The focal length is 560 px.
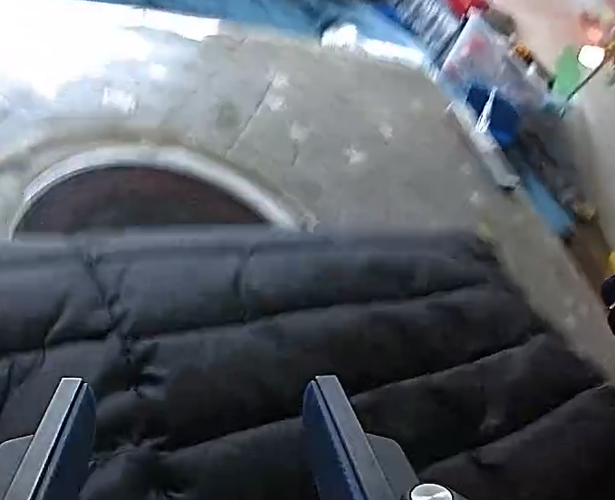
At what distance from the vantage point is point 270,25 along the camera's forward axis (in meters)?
1.563

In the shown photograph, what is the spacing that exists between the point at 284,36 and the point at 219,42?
13.0cm

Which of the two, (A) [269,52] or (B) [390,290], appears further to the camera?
(A) [269,52]

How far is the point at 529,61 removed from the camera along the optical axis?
178.7 centimetres

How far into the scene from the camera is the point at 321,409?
108 mm

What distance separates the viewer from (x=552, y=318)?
647mm

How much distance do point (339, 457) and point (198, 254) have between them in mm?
234

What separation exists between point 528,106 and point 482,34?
0.318m

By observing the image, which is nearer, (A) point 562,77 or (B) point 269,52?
(B) point 269,52

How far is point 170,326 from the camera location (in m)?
0.275

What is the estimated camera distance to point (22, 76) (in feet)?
1.571

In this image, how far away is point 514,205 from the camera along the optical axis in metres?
0.797

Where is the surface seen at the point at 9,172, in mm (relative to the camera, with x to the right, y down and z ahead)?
(-242, -64, 401)

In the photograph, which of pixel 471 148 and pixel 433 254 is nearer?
pixel 433 254

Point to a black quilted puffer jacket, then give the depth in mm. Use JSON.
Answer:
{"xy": [197, 341], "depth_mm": 276}

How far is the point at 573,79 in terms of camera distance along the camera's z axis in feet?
5.566

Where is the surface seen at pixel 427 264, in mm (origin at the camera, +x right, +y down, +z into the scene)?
(88, 10, 400)

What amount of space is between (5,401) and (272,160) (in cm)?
40.6
